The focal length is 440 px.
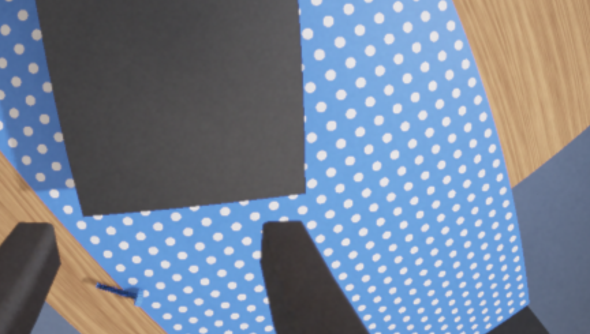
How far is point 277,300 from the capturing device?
3.29 inches

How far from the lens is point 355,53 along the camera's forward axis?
0.239 m

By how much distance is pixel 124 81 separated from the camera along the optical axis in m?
0.176

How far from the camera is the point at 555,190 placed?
1343 millimetres

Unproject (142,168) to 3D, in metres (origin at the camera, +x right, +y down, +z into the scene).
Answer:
(-0.069, 0.001, 0.195)

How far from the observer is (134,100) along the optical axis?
0.181m

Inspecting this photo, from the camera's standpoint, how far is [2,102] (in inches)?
8.02

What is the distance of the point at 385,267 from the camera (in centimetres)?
31.2

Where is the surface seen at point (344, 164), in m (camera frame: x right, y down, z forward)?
(0.030, -0.001, 0.267)

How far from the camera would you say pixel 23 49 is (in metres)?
0.195

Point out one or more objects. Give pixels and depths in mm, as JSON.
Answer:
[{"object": "box", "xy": [174, 41], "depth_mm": 174}, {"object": "bolt", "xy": [123, 292], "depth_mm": 266}]
